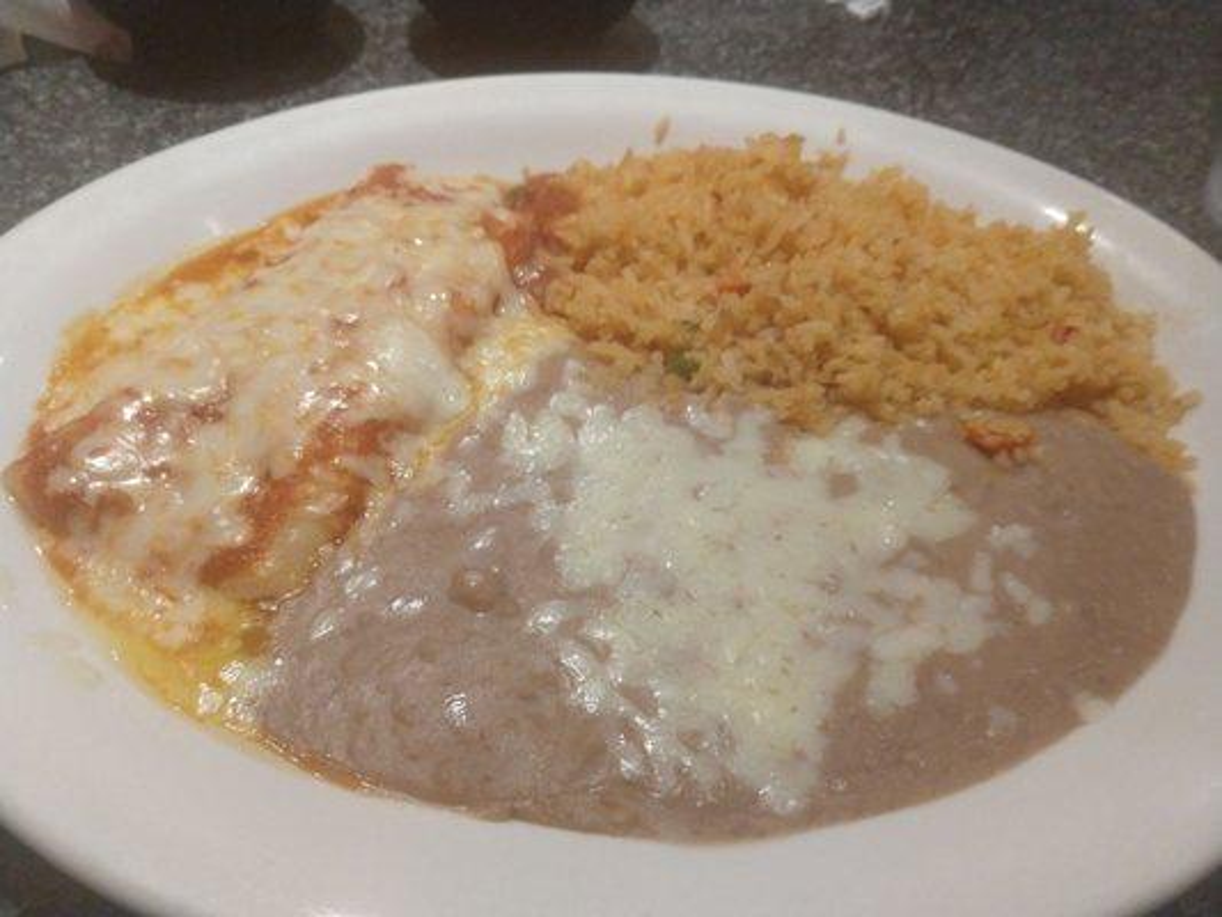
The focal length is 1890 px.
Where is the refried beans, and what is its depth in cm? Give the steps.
Location: (677, 709)
Edges: (278, 654), (1186, 578)
Size in the image = sqrt((1186 - 278)^2 + (654 - 578)^2) = 911 px
True size: about 18.0 cm
Distance = focal length * true size / size in the image = 1890 * 18.0 / 911 = 37.3 cm
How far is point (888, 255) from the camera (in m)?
0.43
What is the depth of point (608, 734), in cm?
35.6
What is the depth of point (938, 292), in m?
0.43
